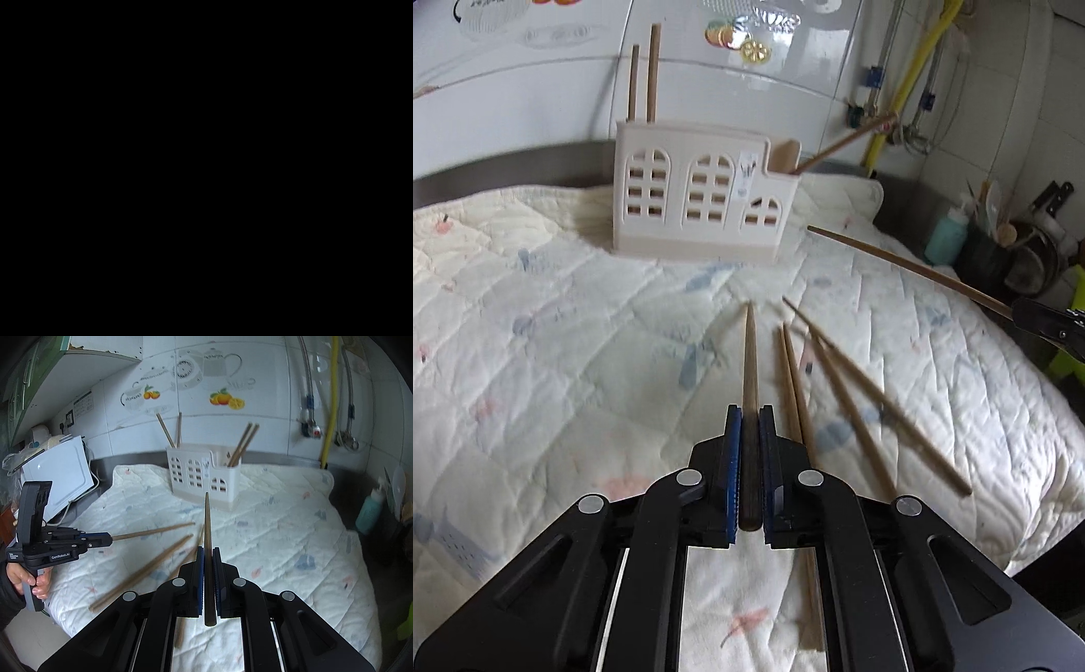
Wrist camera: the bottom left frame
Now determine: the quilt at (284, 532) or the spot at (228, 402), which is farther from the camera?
spot at (228, 402)
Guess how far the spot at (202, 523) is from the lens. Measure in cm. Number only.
34.8
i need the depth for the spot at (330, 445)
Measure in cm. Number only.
33.8
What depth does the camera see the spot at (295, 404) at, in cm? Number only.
31.6
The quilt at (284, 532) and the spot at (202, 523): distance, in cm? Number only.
17.7
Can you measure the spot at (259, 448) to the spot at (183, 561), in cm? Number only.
37.3
